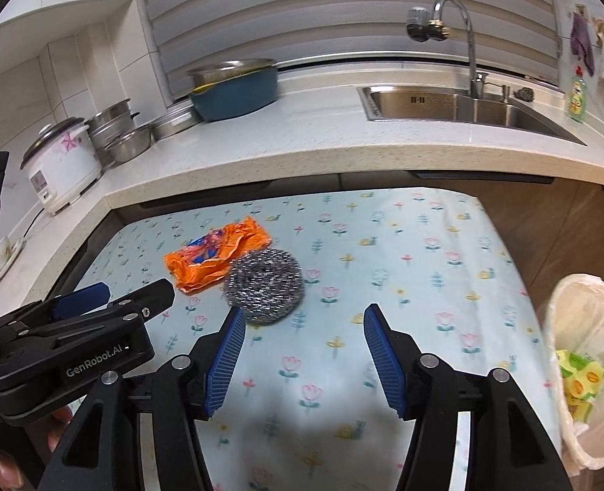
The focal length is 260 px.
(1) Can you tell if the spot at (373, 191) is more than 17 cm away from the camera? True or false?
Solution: true
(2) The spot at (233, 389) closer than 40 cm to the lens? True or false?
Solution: true
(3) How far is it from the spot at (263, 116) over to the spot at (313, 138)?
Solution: roughly 26.3 cm
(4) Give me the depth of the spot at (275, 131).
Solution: Somewhere near 43.8 cm.
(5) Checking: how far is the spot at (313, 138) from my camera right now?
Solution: The spot at (313, 138) sits about 37.5 cm away.
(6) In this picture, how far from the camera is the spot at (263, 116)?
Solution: Estimated at 56.2 cm.
